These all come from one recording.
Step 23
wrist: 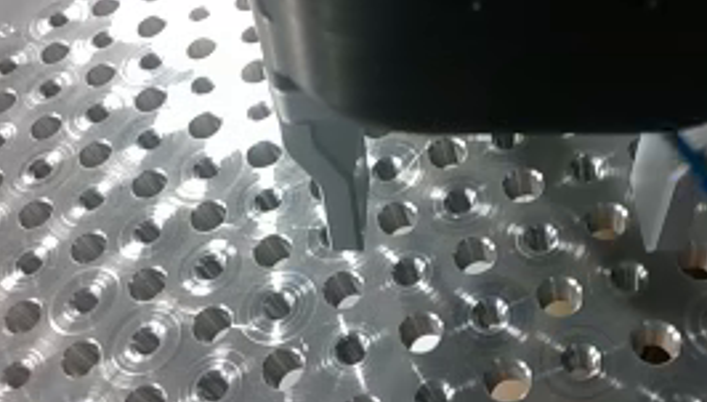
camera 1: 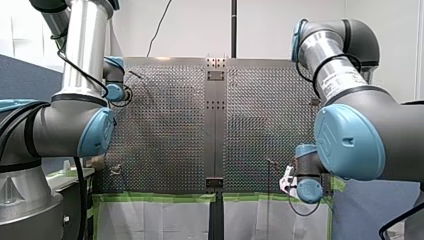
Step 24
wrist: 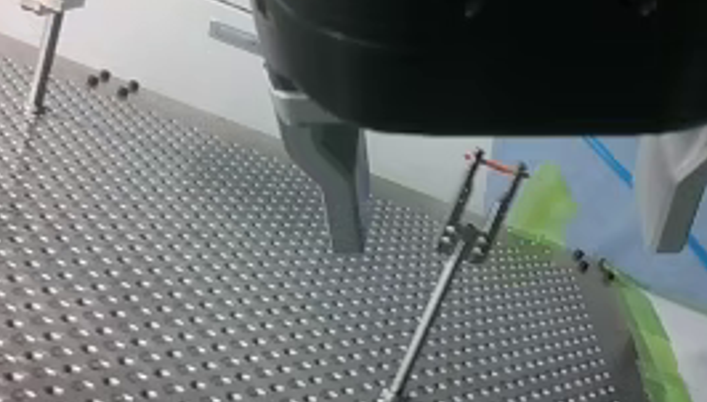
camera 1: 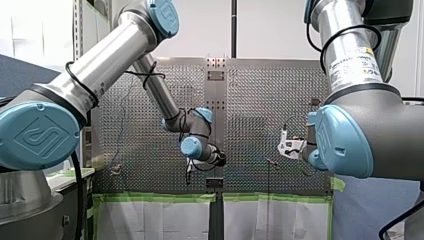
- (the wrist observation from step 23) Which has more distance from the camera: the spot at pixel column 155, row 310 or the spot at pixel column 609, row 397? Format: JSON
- {"answer": "spot at pixel column 155, row 310"}
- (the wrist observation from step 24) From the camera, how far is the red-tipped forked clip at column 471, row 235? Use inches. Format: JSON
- {"answer_in": 17.8}
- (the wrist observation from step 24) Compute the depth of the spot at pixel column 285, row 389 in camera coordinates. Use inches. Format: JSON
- {"answer_in": 18.5}
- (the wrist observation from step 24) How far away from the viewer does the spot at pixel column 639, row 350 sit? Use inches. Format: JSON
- {"answer_in": 27.1}
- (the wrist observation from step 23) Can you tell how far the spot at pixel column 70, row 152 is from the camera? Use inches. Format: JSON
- {"answer_in": 8.4}
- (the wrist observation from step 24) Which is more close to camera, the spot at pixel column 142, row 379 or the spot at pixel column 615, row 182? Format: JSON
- {"answer": "spot at pixel column 142, row 379"}
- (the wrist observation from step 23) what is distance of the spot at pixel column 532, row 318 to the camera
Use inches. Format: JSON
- {"answer_in": 6.1}
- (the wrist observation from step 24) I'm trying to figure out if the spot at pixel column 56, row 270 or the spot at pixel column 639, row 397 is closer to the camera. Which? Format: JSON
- {"answer": "spot at pixel column 56, row 270"}
